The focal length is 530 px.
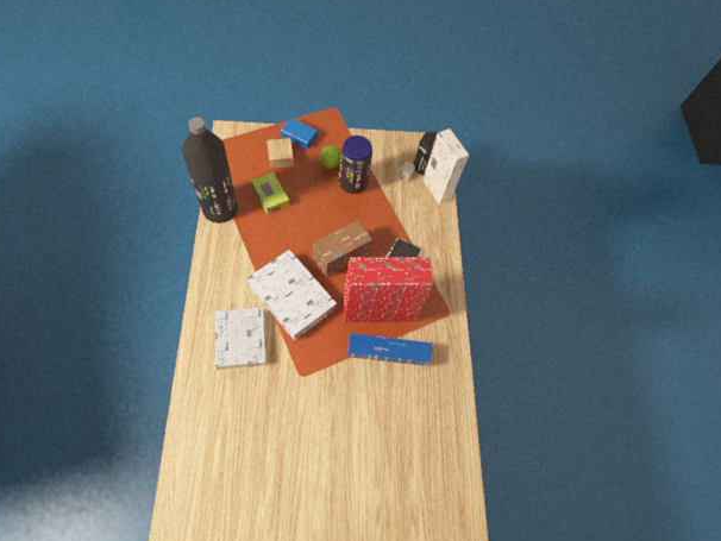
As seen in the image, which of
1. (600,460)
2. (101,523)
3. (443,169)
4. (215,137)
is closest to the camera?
(215,137)

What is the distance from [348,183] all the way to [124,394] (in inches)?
41.09

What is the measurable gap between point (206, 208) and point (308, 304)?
0.341 m

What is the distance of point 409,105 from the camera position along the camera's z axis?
240.8 centimetres

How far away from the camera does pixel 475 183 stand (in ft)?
7.364

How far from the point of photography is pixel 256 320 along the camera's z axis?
1194 mm

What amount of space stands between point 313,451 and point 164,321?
979 mm

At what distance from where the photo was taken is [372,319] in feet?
4.016

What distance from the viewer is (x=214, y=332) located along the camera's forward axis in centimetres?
120.2

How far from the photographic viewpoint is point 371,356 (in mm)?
1176

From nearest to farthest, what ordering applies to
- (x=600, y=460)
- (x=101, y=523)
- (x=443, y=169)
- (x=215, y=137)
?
(x=215, y=137)
(x=443, y=169)
(x=101, y=523)
(x=600, y=460)

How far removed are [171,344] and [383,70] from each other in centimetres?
154.9

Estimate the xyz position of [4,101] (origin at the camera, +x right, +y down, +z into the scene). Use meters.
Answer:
(-1.474, -0.699, 2.227)

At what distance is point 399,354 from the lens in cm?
117.3

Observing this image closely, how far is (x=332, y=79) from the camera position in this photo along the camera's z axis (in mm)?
2439

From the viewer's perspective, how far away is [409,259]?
1.087 metres

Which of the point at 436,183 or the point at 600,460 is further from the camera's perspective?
the point at 600,460

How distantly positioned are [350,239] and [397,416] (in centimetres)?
41.5

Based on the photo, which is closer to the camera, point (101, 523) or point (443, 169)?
point (443, 169)

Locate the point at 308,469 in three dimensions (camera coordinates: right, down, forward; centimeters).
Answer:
(-10.5, 40.6, 109.0)

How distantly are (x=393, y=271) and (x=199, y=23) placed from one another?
2037 mm

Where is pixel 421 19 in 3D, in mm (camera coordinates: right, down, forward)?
(307, -1254, 2667)

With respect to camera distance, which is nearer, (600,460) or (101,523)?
(101,523)
